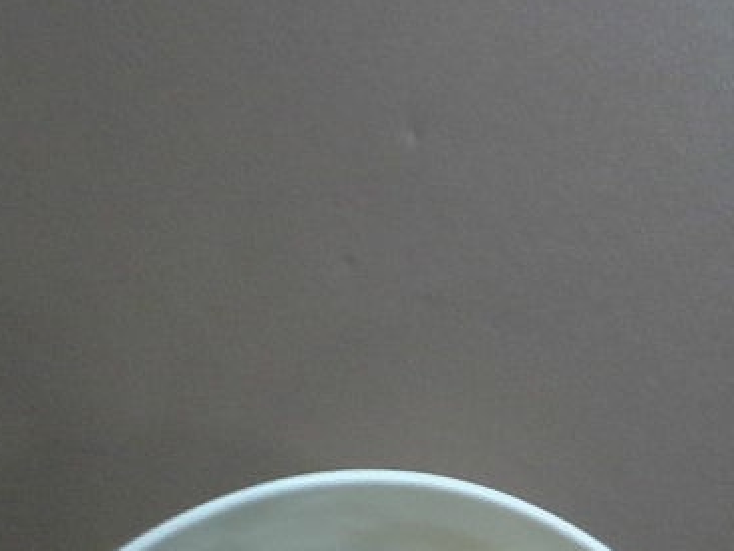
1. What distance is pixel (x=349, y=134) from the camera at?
181 mm, roughly.
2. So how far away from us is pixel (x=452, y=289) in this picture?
Depth: 178 mm.
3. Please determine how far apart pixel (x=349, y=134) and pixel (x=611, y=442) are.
They're about 78 mm apart.
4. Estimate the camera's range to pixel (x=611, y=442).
The depth is 176 mm.
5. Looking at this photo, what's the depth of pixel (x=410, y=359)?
About 174 mm.
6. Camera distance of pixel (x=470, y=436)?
That's 173 mm.
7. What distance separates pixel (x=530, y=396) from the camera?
Pixel (x=530, y=396) sits about 176 mm away.
